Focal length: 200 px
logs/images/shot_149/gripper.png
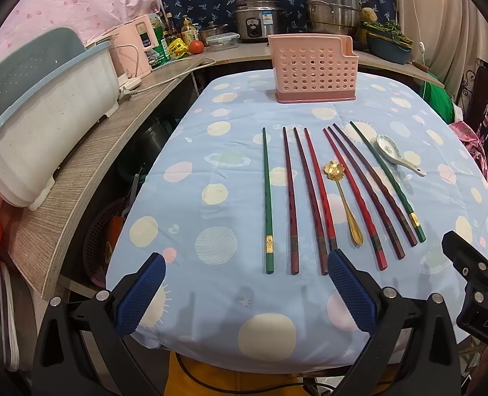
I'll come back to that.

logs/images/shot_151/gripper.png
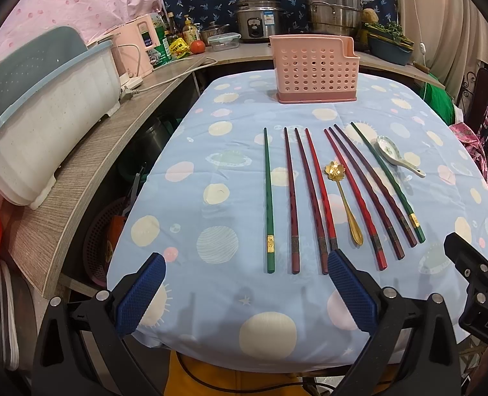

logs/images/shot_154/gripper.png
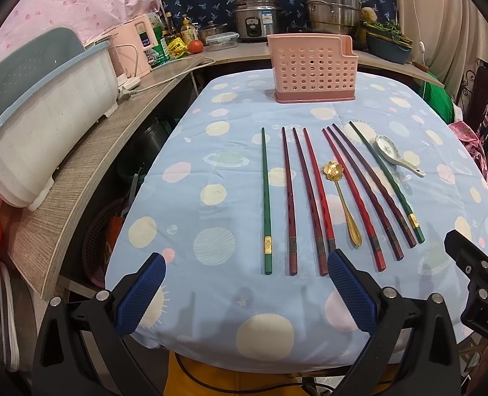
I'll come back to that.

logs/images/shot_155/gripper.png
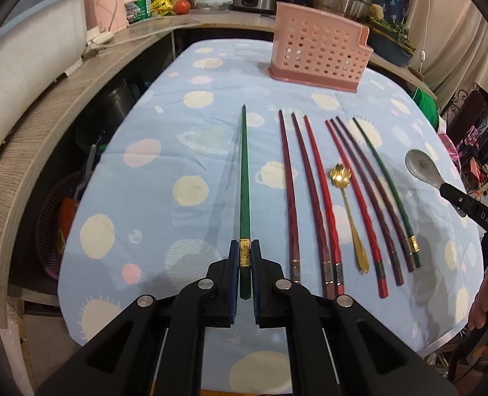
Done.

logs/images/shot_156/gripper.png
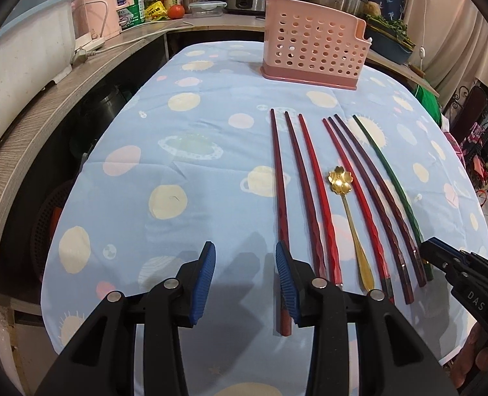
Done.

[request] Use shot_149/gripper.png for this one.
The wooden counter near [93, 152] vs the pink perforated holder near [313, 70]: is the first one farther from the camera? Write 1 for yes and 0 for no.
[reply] 0
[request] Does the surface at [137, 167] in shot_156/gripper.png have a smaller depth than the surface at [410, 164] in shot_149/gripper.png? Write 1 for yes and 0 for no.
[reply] 1
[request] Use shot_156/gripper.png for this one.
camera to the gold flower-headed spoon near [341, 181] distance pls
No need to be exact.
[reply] Roughly 0.17 m
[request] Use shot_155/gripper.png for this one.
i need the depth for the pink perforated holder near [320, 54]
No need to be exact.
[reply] Roughly 0.25 m
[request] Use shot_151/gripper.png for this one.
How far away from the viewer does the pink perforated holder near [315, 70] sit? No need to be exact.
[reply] Roughly 0.32 m
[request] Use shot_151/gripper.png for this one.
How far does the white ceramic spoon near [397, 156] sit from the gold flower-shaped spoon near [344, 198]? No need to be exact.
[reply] Roughly 0.14 m
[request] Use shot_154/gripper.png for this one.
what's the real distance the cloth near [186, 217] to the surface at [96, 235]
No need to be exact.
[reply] Roughly 0.48 m
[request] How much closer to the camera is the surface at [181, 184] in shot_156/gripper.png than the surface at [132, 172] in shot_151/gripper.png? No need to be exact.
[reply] 0.41 m
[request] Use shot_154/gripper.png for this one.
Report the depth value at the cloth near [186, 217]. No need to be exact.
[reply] Roughly 0.24 m
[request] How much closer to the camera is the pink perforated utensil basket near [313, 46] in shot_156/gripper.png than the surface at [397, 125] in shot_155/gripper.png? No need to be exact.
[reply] 0.05 m
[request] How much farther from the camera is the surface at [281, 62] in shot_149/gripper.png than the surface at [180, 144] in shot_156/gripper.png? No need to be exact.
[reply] 0.11 m
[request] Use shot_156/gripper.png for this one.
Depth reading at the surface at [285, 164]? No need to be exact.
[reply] Roughly 0.19 m
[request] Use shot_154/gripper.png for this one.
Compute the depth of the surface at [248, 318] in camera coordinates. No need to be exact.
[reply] Roughly 0.16 m
